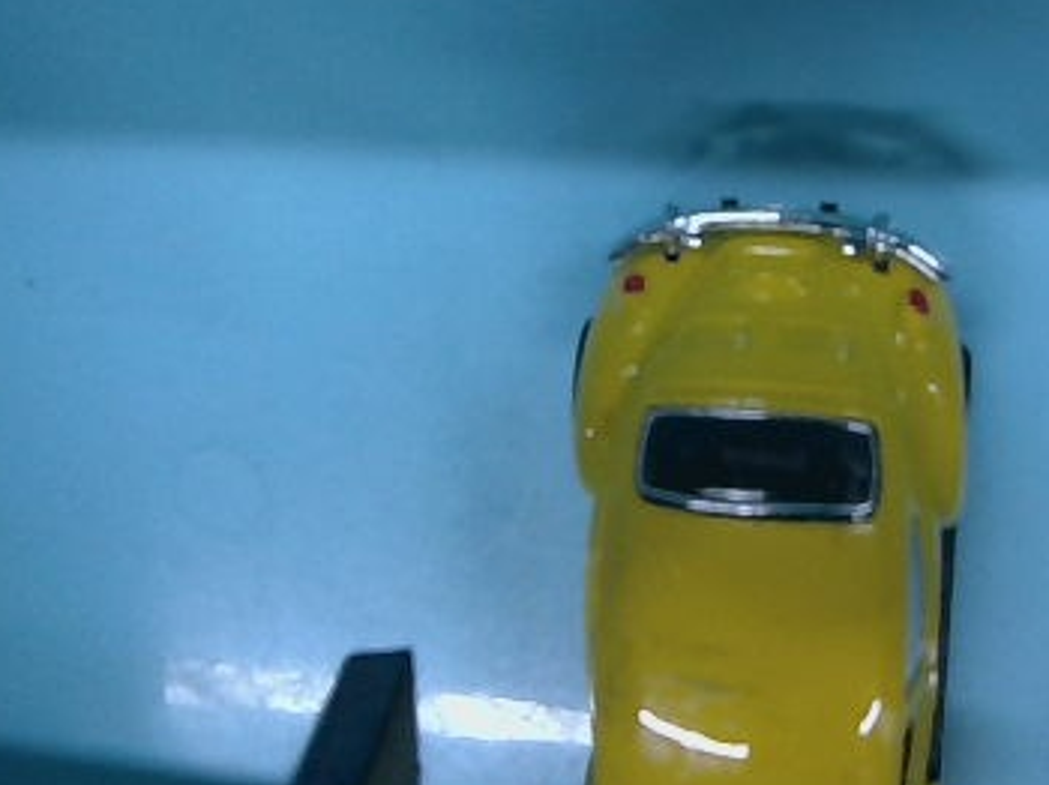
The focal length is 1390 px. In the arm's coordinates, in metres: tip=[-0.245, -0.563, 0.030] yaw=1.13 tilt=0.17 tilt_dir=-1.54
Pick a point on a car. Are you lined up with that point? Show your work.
Car: at (768, 367)
Going straight down, the gripper lands at: (740, 702)
Offset right in the picture: about 0.004 m
Offset up in the picture: about 0.039 m
Picture right, in the arm's axes = (cos(yaw), sin(yaw)) = (cos(1.13), sin(1.13)) = (0.427, 0.904)
Picture up, in the arm's axes = (-sin(yaw), cos(yaw)) = (-0.904, 0.427)
Move = offset right * picture right + offset up * picture up = 0.004 * (0.427, 0.904) + 0.039 * (-0.904, 0.427) = (-0.034, 0.020) m
Target = tip + move = (-0.245, -0.563) + (-0.034, 0.020) = (-0.279, -0.543) m
Length of the move = sqrt((-0.034)^2 + 0.020^2) = 0.039 m
Lined up (within 0.02 m)? 0.039 >= 0.02, so no
